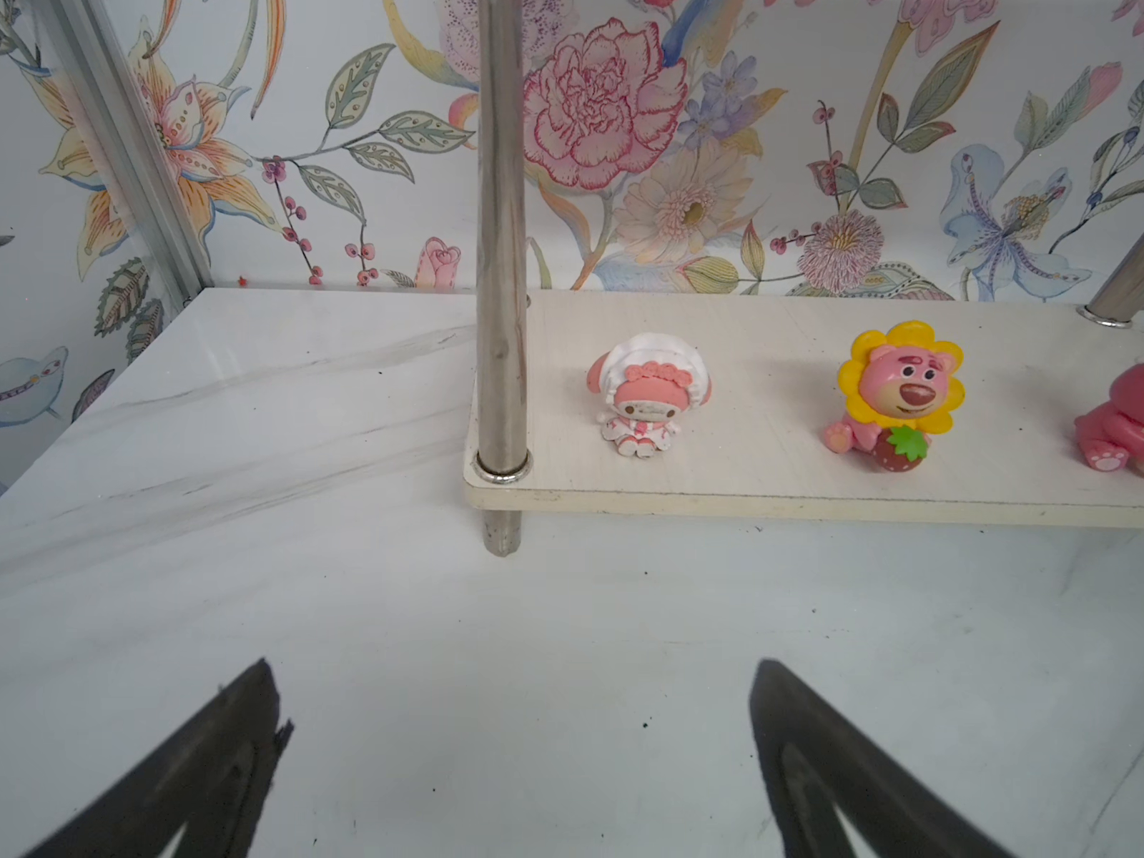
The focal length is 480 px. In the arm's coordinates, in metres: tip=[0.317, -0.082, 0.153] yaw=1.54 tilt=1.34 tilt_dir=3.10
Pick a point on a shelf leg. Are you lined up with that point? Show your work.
Shelf leg: at (500, 297)
Where the gripper would land if lowered straight down: (506, 856)
Gap right in the image ≈ -0.006 m
Gap up in the image ≈ 0.129 m
Image right, in the arm's axes = (cos(yaw), sin(yaw)) = (cos(1.54), sin(1.54)) = (0.031, 1.000)
Image up, in the arm's axes = (-sin(yaw), cos(yaw)) = (-1.000, 0.031)
Move = gap right * image right + gap up * image up = -0.006 * (0.031, 1.000) + 0.129 * (-1.000, 0.031) = (-0.129, -0.002) m
Goal = tip + move = (0.317, -0.082) + (-0.129, -0.002) = (0.188, -0.084) m
Length of the move = sqrt((-0.129)^2 + (-0.002)^2) = 0.129 m
Lined up (within 0.02 m)? 0.129 >= 0.02, so no
